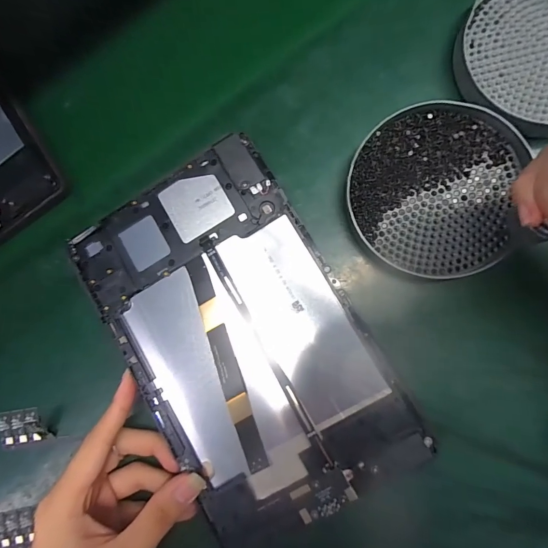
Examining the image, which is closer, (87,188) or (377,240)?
(377,240)

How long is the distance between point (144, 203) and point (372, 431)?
0.213 meters

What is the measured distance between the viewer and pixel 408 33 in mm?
270

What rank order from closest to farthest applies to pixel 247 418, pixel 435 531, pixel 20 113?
pixel 247 418, pixel 435 531, pixel 20 113

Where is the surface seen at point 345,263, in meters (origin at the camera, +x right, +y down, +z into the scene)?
(0.050, -0.007, 0.258)

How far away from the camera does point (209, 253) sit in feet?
0.788

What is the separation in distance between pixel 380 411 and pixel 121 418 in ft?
0.568

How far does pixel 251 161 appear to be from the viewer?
244mm

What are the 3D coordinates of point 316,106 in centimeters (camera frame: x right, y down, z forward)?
(3.0, -12.3, 26.9)

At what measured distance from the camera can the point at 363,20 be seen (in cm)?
27.6

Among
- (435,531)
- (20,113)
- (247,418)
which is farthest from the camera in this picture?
(20,113)

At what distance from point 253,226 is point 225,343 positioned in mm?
81

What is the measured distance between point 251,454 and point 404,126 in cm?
24.3

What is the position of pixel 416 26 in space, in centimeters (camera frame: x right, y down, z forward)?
(10.1, -17.8, 27.0)

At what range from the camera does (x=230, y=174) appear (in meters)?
0.245

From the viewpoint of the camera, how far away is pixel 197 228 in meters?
0.244

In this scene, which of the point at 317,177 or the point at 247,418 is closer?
the point at 247,418

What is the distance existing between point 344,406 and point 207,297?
0.114 m

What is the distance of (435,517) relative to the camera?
0.847 ft

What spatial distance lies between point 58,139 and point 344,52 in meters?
0.235

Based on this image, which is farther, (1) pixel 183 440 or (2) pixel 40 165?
(2) pixel 40 165

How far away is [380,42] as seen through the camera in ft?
0.893

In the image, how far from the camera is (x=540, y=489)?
0.244 meters
